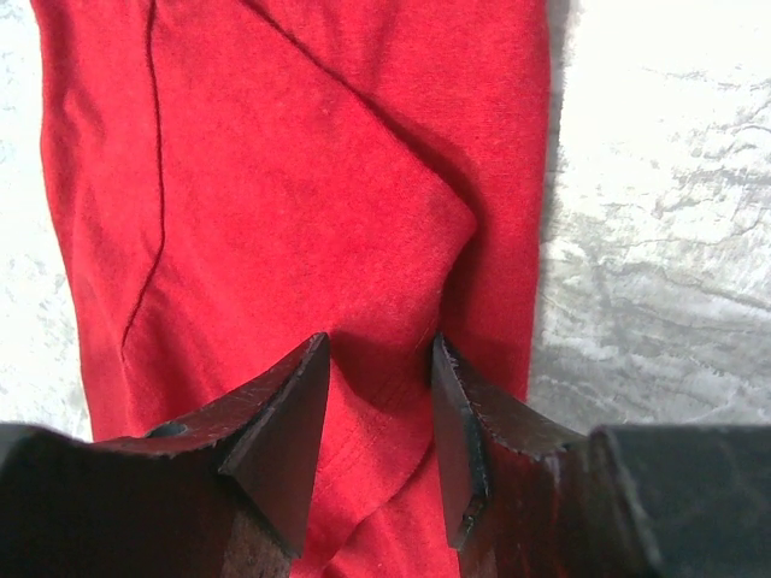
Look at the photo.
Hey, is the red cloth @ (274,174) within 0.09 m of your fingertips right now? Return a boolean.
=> true
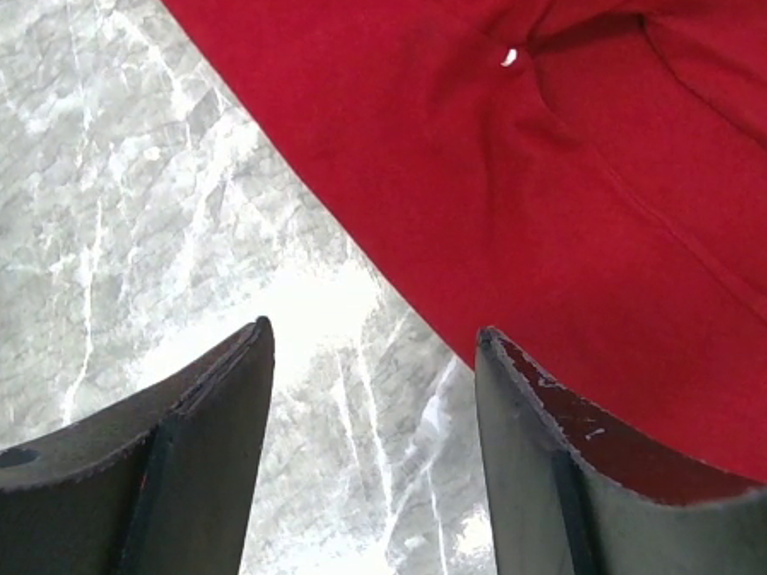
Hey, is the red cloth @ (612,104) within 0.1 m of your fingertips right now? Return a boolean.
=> false
